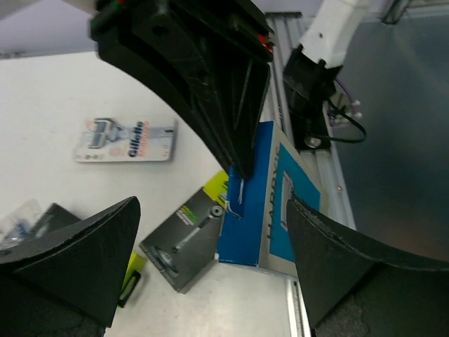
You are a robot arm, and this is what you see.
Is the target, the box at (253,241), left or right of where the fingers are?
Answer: Confirmed: right.
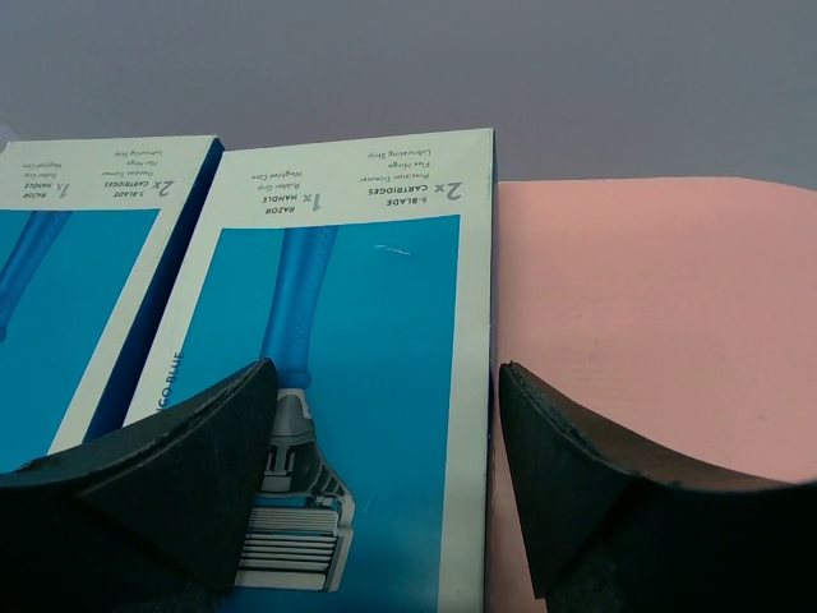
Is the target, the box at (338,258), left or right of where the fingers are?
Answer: Confirmed: left.
